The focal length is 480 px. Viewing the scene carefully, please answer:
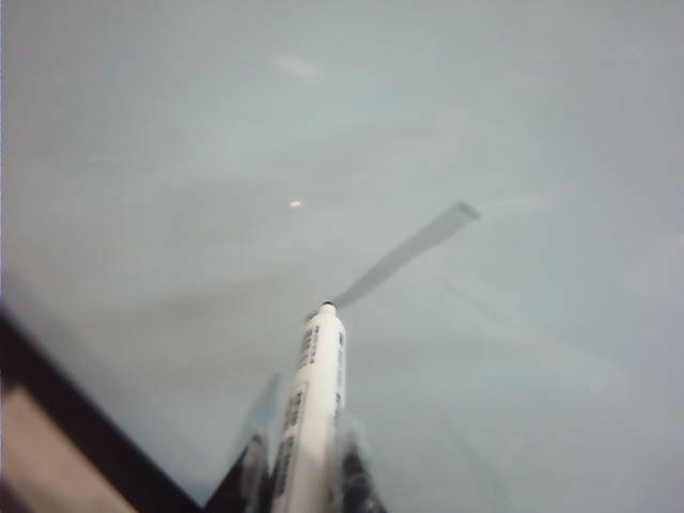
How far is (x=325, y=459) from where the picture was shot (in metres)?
0.100

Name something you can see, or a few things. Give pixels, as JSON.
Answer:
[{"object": "pen", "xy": [312, 406]}]

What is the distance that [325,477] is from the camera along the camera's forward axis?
9.4 centimetres
